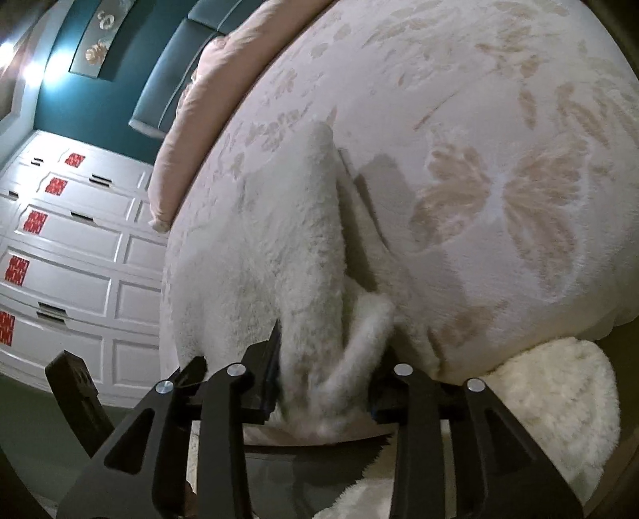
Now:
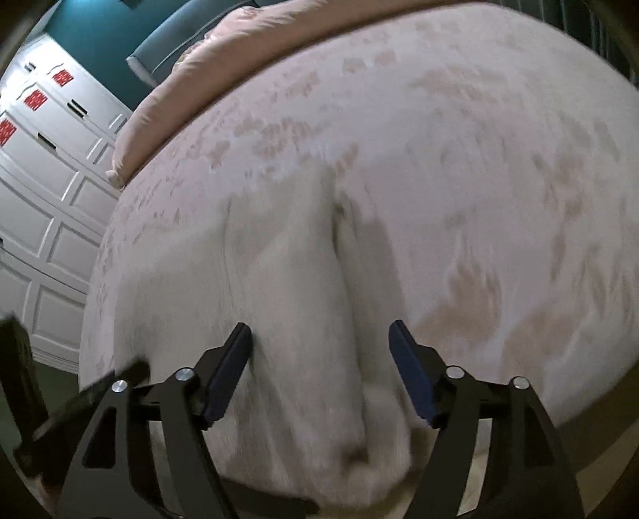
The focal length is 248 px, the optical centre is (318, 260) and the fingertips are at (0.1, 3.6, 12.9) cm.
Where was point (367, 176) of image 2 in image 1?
[346, 123]
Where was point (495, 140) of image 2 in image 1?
[441, 48]
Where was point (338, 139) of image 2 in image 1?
[321, 109]
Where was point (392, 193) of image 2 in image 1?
[367, 125]
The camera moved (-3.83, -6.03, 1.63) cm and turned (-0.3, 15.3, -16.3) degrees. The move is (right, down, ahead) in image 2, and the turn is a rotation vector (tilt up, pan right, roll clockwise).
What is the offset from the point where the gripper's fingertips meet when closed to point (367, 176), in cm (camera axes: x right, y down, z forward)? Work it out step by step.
Match in image 1: (346, 123)
Lens distortion: too large to triangulate
Depth ≈ 22.1 cm
Right of the camera ≈ 4.7 cm
Down from the camera ≈ -8.0 cm
From the fingertips = (right, down, depth) − fingertips = (4.7, -8.0, 22.1) − (0.1, 3.6, 12.9) = (4.6, -11.6, 9.2) cm
Would closing now pinch that exact spot? no
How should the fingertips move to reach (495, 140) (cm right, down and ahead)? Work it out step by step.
Match in image 1: (441, 48)
Lens distortion: too large to triangulate
Depth ≈ 17.4 cm
Right of the camera ≈ 17.3 cm
Down from the camera ≈ -11.8 cm
From the fingertips = (right, down, depth) − fingertips = (17.3, -11.8, 17.4) − (0.1, 3.6, 12.9) = (17.2, -15.4, 4.5) cm
Would closing now pinch that exact spot? no
